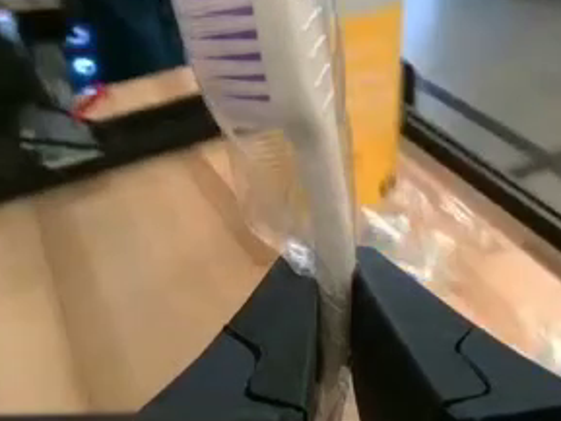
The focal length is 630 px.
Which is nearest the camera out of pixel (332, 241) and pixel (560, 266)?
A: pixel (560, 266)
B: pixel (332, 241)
B
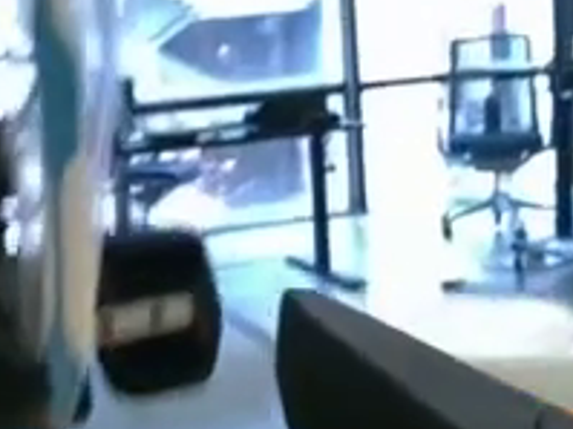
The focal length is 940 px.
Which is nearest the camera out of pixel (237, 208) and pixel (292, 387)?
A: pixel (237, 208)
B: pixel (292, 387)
B
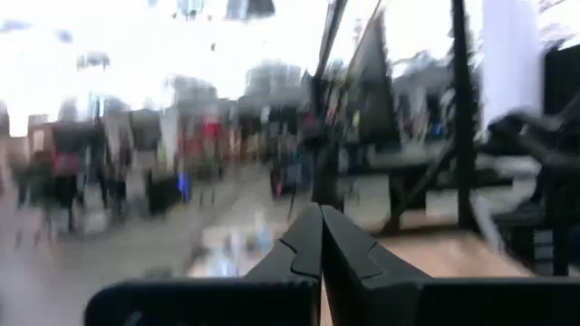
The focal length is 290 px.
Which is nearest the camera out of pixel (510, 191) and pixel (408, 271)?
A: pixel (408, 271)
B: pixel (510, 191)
A
